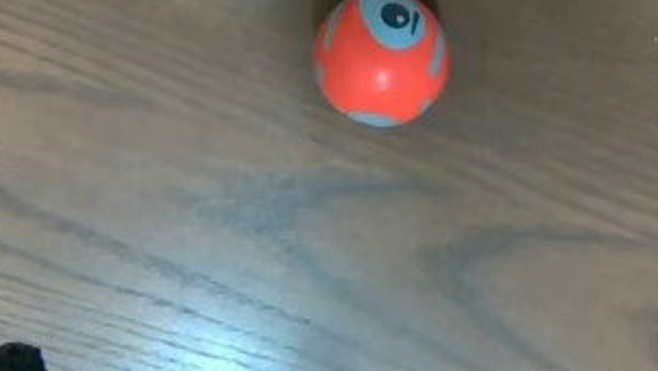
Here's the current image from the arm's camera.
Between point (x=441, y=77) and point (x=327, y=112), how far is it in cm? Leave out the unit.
6.5

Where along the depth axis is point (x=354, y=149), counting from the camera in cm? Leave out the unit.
33.6

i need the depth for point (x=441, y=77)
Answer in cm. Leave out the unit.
29.2

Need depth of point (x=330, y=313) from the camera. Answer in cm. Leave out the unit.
33.8

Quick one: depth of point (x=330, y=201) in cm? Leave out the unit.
33.7

